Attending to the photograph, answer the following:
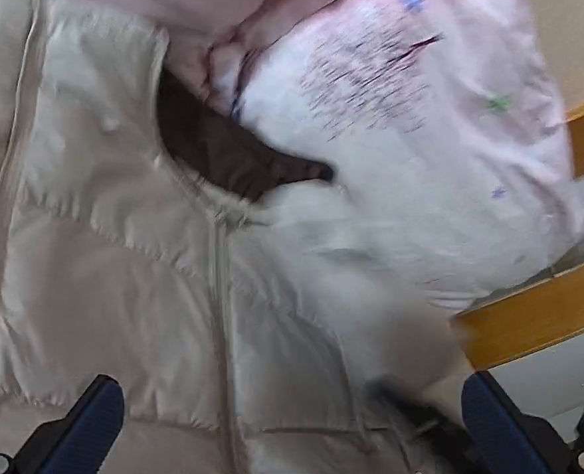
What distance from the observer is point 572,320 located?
4.841ft

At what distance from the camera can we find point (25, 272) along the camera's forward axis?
0.143 meters

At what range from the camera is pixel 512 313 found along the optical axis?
1694 mm

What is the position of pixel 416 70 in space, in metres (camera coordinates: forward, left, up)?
(0.341, -0.113, 0.154)

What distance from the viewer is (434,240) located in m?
0.439

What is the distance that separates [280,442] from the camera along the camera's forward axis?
0.740 feet

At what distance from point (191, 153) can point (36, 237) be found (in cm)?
14.6

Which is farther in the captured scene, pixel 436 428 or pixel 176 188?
pixel 176 188

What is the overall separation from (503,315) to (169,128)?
6.113 feet

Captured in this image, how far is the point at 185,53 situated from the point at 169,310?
20.6 cm

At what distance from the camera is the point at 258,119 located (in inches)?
14.04

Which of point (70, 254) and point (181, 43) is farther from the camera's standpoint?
point (181, 43)

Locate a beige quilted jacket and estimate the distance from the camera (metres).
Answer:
(131, 297), 0.190 metres

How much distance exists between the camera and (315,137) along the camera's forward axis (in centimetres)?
35.9

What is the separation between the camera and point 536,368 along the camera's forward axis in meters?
1.615

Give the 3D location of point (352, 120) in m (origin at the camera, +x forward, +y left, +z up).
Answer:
(0.355, -0.054, 0.105)

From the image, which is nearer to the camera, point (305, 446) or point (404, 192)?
point (305, 446)

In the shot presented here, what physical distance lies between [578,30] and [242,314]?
0.540m
